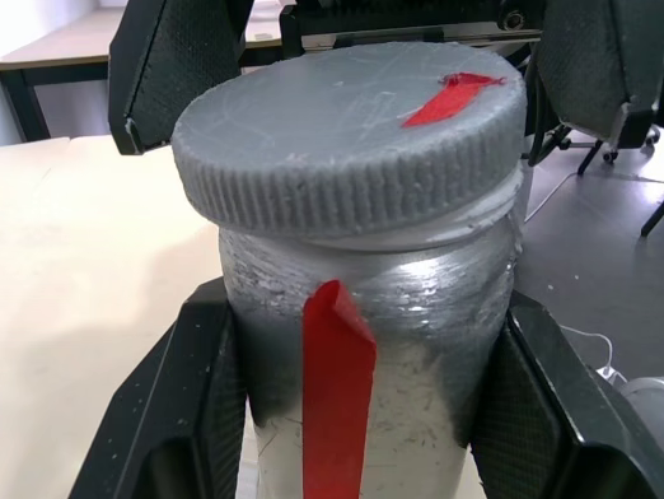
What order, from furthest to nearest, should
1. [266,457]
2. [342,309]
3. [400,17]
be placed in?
[400,17] → [266,457] → [342,309]

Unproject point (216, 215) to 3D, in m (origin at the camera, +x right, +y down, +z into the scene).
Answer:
(-0.014, -0.004, 0.062)

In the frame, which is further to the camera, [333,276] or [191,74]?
[191,74]

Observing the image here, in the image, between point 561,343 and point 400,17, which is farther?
point 400,17

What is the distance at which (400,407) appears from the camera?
0.226 feet

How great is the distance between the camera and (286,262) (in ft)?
0.206

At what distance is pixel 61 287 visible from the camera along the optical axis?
38.7cm

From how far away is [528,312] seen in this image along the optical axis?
0.248 feet

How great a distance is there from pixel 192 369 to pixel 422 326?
30 millimetres

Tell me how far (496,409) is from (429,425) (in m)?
0.011

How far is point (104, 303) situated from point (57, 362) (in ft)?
0.200

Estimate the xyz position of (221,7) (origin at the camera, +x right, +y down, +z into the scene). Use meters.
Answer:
(-0.024, -0.053, 0.109)

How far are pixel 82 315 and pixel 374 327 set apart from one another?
34.8cm

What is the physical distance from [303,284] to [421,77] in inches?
1.34

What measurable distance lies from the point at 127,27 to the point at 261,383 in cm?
6.3

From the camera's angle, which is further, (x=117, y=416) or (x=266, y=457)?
(x=266, y=457)

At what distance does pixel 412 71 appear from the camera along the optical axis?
0.073m

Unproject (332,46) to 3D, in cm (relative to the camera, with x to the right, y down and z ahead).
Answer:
(0.0, -5.2, 13.0)

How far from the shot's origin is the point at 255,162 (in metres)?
0.057

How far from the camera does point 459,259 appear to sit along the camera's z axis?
62 mm

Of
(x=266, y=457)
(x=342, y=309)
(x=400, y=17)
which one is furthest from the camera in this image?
(x=400, y=17)

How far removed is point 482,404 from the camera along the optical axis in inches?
3.17

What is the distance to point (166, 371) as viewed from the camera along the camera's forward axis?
0.065 m
